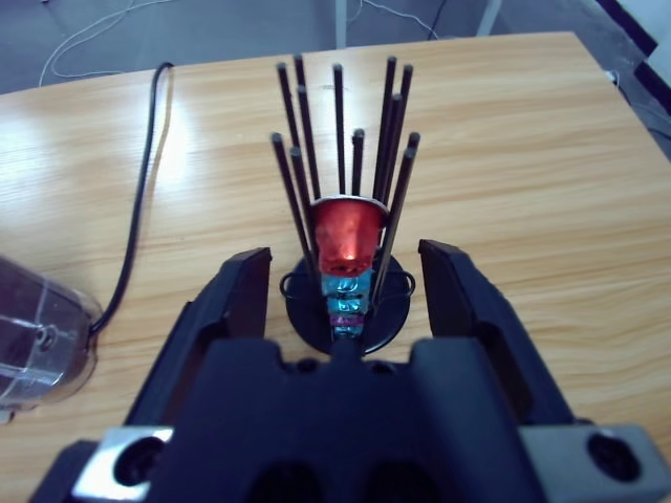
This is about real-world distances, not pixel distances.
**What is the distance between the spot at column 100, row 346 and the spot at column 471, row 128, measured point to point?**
Approximately 444 mm

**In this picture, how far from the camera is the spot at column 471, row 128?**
Approximately 372 mm

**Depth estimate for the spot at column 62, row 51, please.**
Approximately 1681 mm

